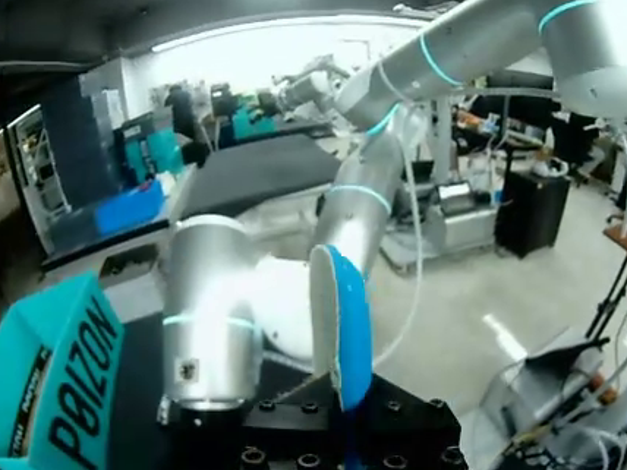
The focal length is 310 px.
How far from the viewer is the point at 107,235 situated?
3.819 ft

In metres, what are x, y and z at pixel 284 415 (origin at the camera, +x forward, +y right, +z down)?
(0.074, -0.009, 0.049)

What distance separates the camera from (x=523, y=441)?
0.64 meters

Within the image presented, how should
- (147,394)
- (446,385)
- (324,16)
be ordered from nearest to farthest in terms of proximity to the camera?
(147,394), (446,385), (324,16)

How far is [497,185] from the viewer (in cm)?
176.4

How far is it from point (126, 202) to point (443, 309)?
163.2 cm

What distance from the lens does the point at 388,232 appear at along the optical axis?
212.4cm

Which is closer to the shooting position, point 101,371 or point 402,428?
point 402,428

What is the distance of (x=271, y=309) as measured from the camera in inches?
11.82

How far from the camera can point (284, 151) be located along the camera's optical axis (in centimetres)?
187.2

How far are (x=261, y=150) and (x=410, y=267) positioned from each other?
122.4 centimetres

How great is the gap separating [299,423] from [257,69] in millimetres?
4692

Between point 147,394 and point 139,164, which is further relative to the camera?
point 139,164

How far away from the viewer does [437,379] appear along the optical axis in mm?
1112

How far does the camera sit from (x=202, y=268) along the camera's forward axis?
0.30 meters

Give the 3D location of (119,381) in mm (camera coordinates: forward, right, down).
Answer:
(440, -367, 252)

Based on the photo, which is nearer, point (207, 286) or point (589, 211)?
point (207, 286)

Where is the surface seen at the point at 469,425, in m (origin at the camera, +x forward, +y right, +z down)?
(0.837, 0.537, 0.667)

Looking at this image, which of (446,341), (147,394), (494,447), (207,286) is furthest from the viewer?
(446,341)

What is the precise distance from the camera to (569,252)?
5.774 feet

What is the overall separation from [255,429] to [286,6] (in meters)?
4.89

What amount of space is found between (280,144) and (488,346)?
5.853 ft

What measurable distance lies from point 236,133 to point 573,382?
9.617 feet
